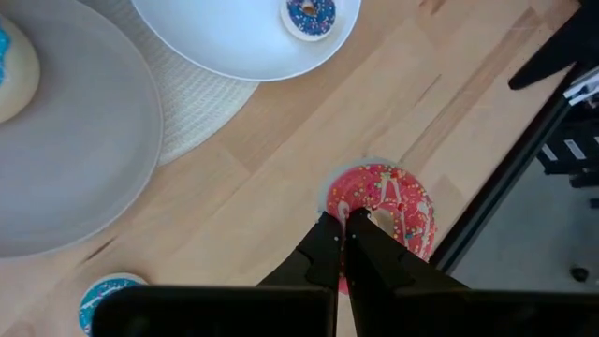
> Depth check: which is nearer the camera, the pink donut near (x=388, y=200) or the spot at (x=513, y=316)? Tell me briefly.
The spot at (x=513, y=316), it seems.
> Which is further off, the spot at (x=494, y=89) or the spot at (x=366, y=91)? Tell me briefly.
I'd go with the spot at (x=494, y=89).
> Find the distance between the spot at (x=243, y=112) and the camera. [cm] Tell me briefly.
I'd say 26.3 centimetres.
